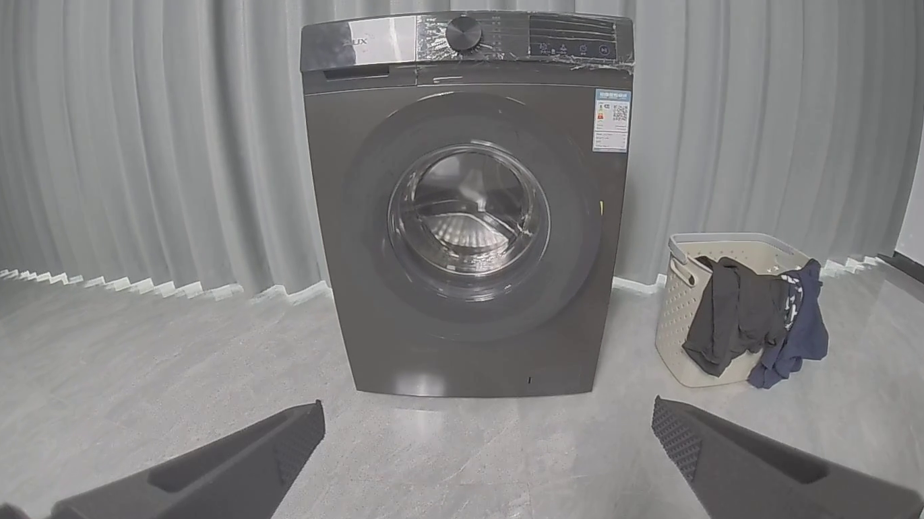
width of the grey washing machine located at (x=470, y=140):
58.0 centimeters
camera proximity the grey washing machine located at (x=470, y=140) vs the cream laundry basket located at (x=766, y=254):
the grey washing machine
